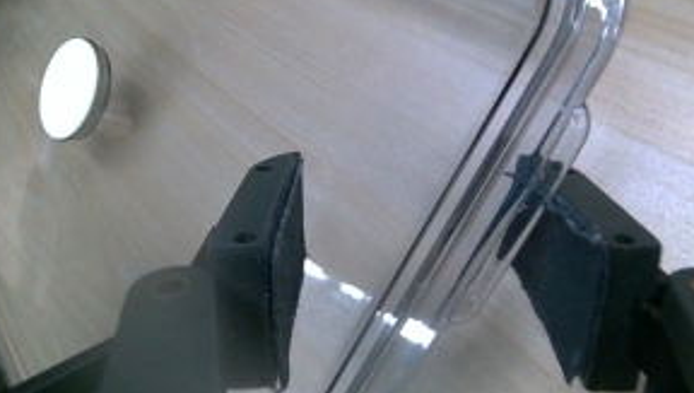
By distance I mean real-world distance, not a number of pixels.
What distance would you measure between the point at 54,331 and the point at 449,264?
0.475 ft

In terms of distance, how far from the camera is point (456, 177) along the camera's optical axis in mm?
125

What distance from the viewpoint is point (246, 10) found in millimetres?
176

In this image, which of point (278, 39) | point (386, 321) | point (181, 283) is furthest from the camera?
point (278, 39)

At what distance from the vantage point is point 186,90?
0.183 meters

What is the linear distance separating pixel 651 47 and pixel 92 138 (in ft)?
0.626

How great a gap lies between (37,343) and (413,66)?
162 millimetres

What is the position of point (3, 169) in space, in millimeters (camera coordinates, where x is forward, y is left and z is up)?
(233, 151, 12)

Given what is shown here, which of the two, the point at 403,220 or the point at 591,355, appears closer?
the point at 591,355

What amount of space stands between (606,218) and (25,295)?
0.675ft

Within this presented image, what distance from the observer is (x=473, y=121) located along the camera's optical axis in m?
0.126

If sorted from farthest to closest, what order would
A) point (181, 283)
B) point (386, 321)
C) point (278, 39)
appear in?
point (278, 39) > point (386, 321) > point (181, 283)

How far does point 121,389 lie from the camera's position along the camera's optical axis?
53 millimetres

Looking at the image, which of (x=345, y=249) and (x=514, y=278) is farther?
(x=345, y=249)

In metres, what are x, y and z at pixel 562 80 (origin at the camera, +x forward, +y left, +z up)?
(0.097, -0.041, 0.022)

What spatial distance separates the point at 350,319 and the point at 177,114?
9.8 centimetres

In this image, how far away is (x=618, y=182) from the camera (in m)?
0.107

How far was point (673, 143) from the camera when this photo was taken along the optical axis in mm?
104

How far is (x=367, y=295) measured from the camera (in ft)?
0.429

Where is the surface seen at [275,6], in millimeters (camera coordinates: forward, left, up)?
(170, 23, 63)

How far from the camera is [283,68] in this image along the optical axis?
6.37 inches

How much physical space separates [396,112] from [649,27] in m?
0.062

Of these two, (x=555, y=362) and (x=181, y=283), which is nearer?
(x=181, y=283)
